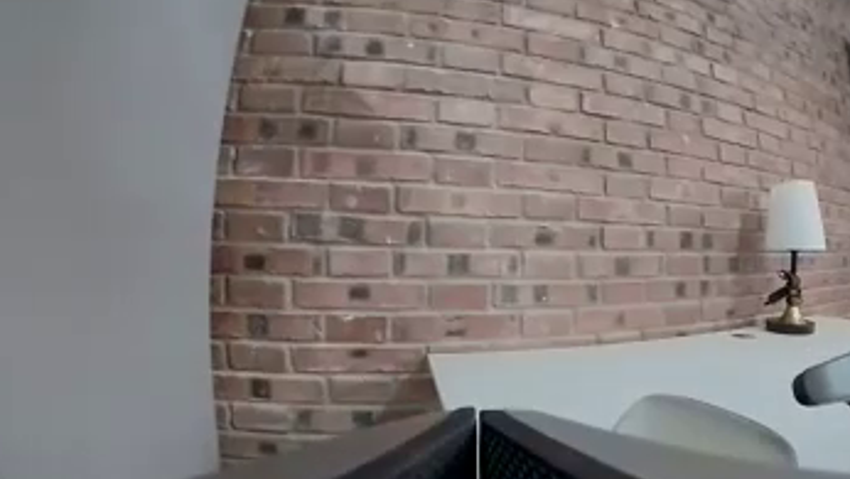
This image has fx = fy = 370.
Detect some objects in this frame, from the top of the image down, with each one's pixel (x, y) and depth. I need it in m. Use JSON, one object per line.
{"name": "white table lamp", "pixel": [794, 224], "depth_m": 0.727}
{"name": "white chair", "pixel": [674, 421], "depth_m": 0.296}

